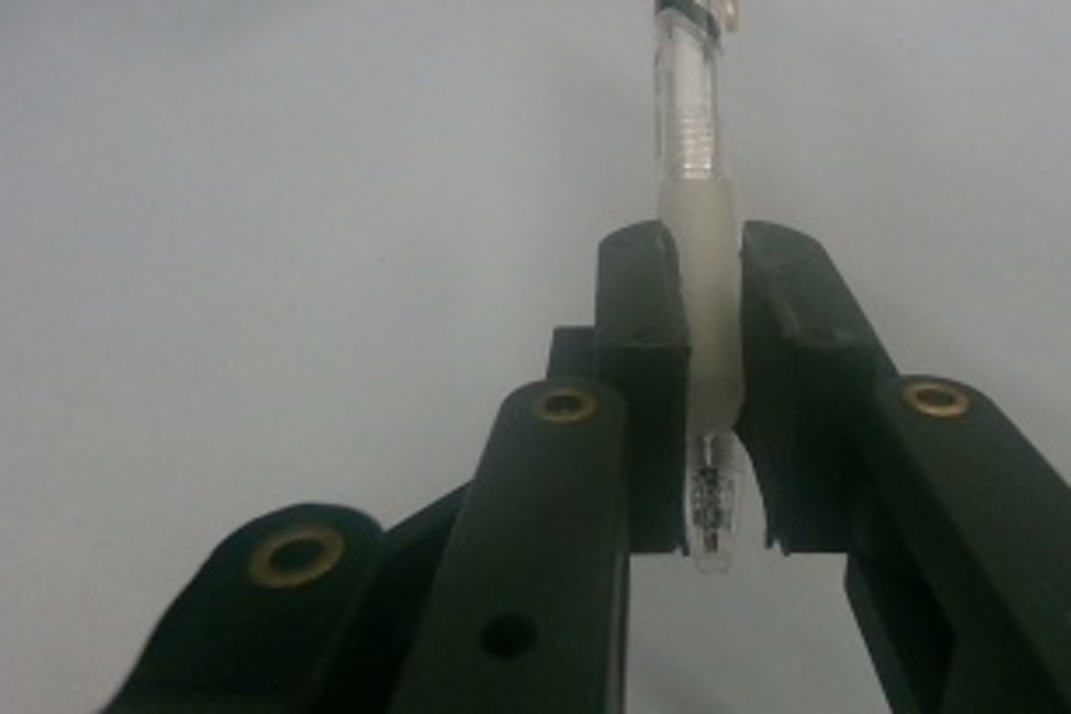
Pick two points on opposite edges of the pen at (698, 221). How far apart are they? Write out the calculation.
Actual span ≈ 1.0 cm
Endpoints: (662, 222), (736, 221)
Span in the image = √((736 − 662)² + (222 − 221)²) = 74 px
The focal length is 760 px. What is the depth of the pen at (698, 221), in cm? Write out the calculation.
Distance from the camera = focal length × actual span / span in the image = 760 × 1.0 / 74 = 10.3 cm
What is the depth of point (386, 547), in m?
0.063
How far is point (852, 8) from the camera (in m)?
0.227
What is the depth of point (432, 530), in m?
0.069
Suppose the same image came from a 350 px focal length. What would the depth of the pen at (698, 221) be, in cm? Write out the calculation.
Distance from the camera = focal length × actual span / span in the image = 350 × 1.0 / 74 = 4.7 cm
